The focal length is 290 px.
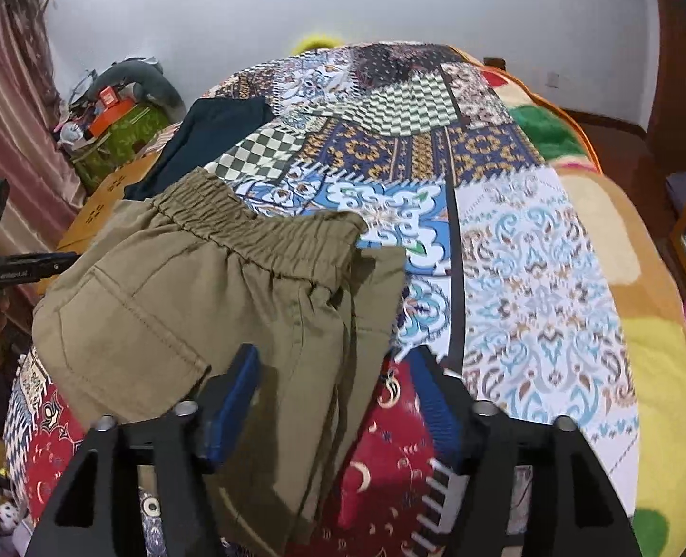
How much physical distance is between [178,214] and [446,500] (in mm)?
238

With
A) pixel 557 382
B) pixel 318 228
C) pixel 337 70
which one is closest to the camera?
pixel 557 382

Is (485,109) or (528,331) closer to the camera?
(528,331)

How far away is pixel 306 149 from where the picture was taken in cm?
32.7

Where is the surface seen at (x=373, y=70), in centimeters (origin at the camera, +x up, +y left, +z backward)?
(44.0, -6.8, -50.5)

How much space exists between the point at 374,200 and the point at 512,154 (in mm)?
157

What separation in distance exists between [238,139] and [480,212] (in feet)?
1.395

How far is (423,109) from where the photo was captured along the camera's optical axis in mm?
394

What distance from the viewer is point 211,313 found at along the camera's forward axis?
14.3 centimetres

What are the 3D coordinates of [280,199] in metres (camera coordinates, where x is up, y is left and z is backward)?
(0.078, 0.062, -0.281)

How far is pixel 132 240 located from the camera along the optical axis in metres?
0.154

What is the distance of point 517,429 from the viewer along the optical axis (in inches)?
2.54

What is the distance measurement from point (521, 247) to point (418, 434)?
14.2 cm

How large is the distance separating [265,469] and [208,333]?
0.236ft

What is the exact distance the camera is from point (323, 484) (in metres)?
0.109

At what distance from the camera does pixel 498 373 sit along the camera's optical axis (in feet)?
0.448

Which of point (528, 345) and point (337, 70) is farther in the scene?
point (337, 70)

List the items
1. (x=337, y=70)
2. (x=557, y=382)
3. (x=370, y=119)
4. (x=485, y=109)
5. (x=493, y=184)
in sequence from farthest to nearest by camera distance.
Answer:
(x=337, y=70) > (x=370, y=119) > (x=485, y=109) > (x=493, y=184) > (x=557, y=382)

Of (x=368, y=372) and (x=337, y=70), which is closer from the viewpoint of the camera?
(x=368, y=372)

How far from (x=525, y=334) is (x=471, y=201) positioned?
0.133 m

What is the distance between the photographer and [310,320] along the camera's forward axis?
5.91 inches

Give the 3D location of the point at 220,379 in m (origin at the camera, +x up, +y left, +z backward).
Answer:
(-0.032, 0.038, -0.083)

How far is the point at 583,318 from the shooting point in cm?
12.4
